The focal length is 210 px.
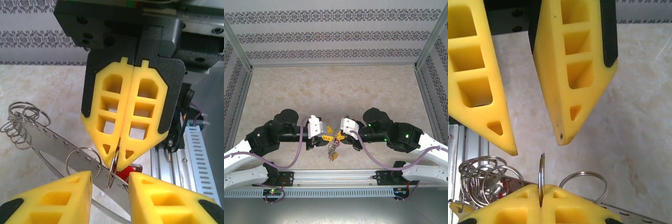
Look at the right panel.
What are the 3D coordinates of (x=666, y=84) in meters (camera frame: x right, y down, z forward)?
(0.283, -0.071, 0.571)

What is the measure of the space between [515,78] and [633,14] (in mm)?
537

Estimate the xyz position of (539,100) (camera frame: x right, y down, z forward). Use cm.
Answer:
(-4.8, -2.6, 47.5)

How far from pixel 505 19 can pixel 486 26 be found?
0.05 metres

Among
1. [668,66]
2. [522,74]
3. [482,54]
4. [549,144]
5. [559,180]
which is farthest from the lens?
[668,66]

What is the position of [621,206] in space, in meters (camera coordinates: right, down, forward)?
(0.110, 0.170, 0.370)

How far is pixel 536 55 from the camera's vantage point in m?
0.11

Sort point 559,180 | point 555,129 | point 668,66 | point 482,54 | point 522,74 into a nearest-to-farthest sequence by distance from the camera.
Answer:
point 482,54
point 555,129
point 559,180
point 522,74
point 668,66

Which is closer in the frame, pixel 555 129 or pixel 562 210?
pixel 562 210

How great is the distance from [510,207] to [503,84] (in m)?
0.44

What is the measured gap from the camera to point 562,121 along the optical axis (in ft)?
0.28

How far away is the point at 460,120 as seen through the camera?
0.236 ft

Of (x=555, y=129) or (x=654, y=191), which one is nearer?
(x=555, y=129)

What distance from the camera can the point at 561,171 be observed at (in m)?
0.39

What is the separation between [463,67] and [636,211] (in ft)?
1.29

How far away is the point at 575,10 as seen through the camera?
8.3cm

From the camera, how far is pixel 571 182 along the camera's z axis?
380mm

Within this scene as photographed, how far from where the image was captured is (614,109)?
19.46 inches

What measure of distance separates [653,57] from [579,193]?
46.7cm

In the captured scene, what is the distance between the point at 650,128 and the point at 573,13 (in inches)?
17.69

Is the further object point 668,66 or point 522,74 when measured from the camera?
point 668,66

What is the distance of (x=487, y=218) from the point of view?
6.1cm

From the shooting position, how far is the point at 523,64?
1.747 ft
